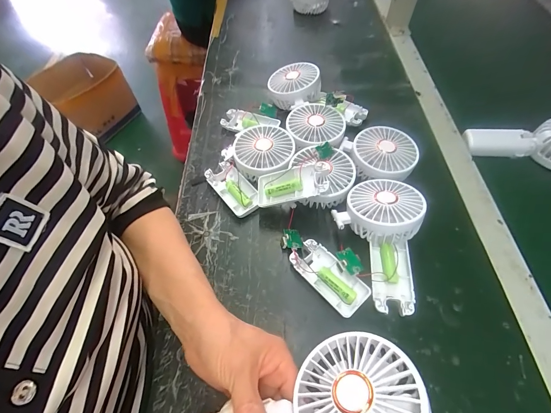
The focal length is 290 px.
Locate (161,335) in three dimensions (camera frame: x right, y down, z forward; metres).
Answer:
(-0.123, 0.139, 0.311)

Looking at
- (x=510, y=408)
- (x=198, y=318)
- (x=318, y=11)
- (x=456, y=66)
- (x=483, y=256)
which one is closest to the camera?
(x=198, y=318)

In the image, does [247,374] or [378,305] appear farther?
[378,305]

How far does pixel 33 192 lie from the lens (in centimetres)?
18.4

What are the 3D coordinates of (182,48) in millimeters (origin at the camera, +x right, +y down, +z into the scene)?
(-332, -565, 1032)

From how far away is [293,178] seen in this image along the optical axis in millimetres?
356

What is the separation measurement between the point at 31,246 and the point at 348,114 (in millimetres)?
455

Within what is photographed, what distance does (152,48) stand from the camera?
3.422ft

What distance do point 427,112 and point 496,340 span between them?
360mm

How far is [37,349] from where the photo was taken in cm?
17.7

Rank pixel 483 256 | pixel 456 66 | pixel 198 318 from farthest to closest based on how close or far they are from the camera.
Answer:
1. pixel 456 66
2. pixel 483 256
3. pixel 198 318

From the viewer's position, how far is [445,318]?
0.315 metres

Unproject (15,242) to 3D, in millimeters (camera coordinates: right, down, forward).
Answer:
(-155, 21, 172)

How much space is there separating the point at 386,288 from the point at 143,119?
1.799 metres

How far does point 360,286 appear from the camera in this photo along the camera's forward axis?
0.325 meters

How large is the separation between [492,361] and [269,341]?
23.5 centimetres

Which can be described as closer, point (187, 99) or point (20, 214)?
point (20, 214)

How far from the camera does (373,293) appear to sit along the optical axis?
0.320 m

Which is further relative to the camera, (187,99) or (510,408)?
(187,99)

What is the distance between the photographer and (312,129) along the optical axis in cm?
42.7

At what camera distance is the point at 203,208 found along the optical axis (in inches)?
15.88

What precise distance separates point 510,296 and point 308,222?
0.242m

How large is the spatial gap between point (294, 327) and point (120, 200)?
23.2 cm
